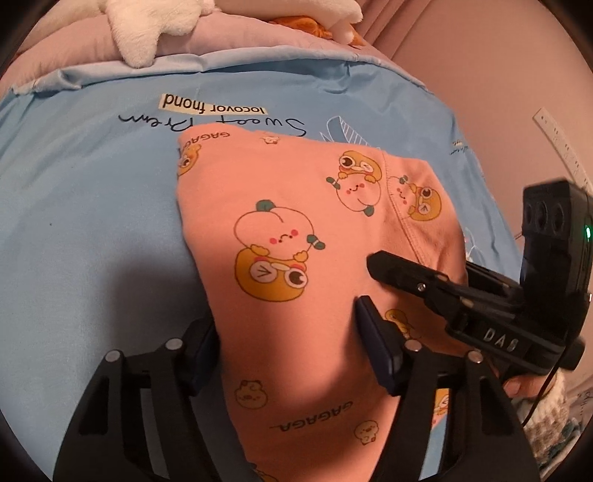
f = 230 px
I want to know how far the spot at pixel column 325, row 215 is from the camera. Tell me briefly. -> The camera is 0.119 m from the spot at pixel column 325, row 215.
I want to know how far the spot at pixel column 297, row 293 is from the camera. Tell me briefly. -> The camera is 0.091 m from the spot at pixel column 297, row 293.
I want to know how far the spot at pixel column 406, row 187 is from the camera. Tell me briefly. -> The camera is 0.152 m from the spot at pixel column 406, row 187.
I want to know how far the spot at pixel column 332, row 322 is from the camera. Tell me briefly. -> The camera is 0.093 m from the spot at pixel column 332, row 322.
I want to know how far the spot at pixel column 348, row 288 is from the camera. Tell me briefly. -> The camera is 0.107 m from the spot at pixel column 348, row 288.
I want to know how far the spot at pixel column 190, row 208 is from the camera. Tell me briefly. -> The camera is 0.100 m from the spot at pixel column 190, row 208.
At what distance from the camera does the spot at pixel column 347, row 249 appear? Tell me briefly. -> The camera is 0.118 m from the spot at pixel column 347, row 249.
